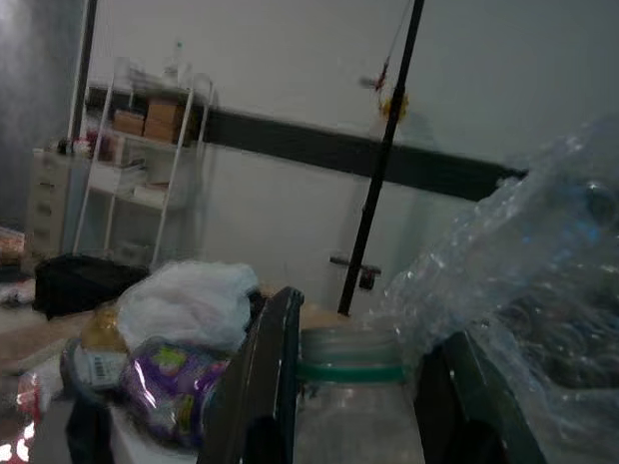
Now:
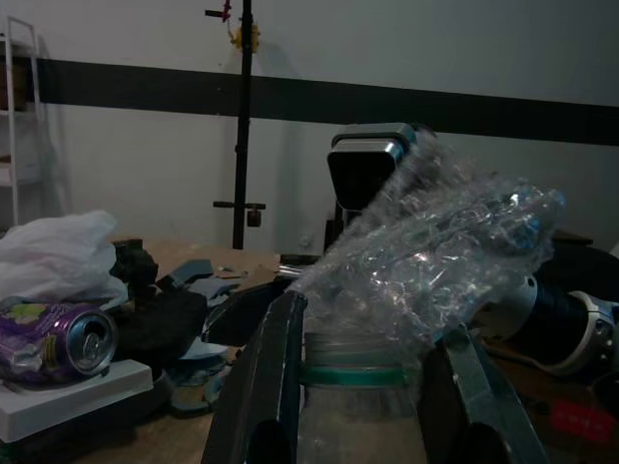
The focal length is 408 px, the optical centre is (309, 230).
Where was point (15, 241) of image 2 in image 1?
[170, 281]
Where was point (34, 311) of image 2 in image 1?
[175, 359]
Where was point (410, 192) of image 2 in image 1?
moved
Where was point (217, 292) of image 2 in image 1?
hidden
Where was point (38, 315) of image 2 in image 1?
[178, 364]
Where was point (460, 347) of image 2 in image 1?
on the gripper
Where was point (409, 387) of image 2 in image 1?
on the gripper
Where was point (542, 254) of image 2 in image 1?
on the gripper
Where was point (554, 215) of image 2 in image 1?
on the gripper
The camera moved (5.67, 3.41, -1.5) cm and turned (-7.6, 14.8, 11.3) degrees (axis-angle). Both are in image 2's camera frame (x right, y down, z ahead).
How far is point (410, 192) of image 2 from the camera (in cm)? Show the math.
Match in image 1: it moved, so can't triangulate
Estimated depth ≈ 12.3 cm
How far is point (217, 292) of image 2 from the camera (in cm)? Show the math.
Match in image 1: hidden, so can't triangulate
Estimated depth ≈ 65.6 cm
